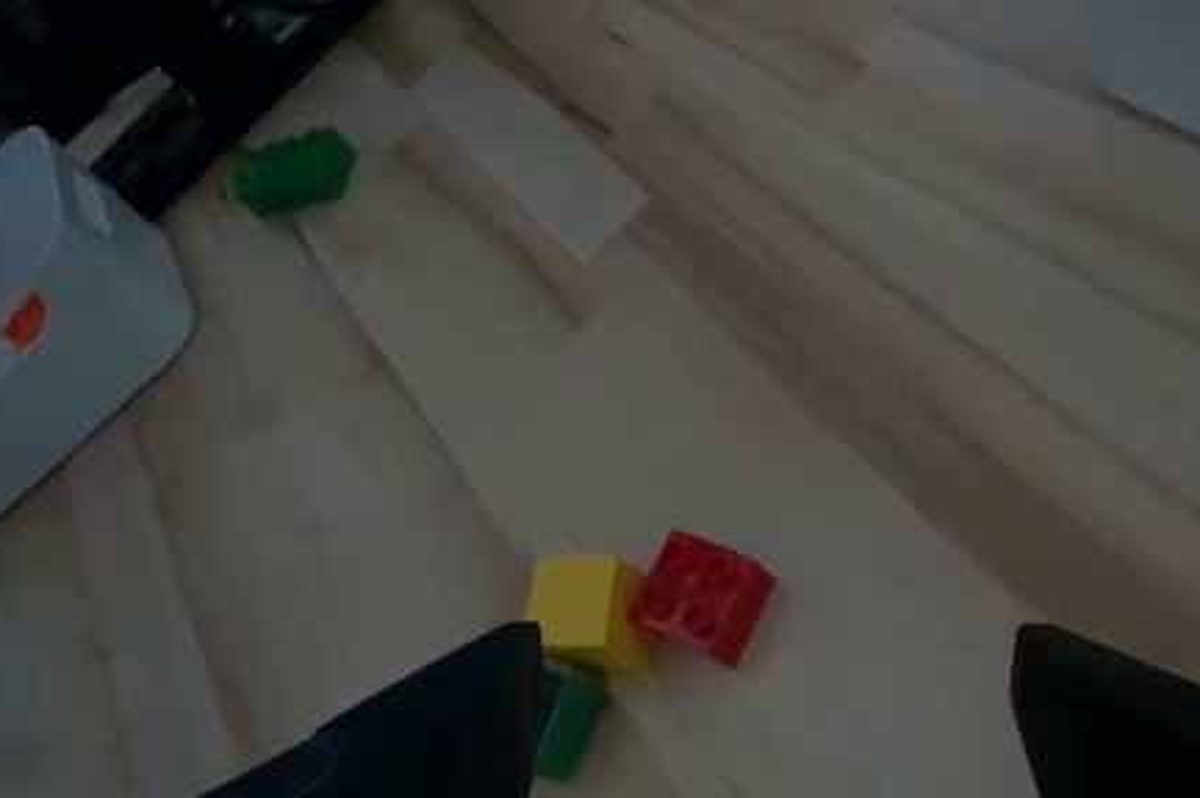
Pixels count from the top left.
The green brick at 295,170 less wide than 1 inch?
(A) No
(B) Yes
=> (A)
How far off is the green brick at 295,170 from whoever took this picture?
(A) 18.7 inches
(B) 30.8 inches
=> (A)
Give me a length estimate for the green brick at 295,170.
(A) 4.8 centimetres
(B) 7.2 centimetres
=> (B)
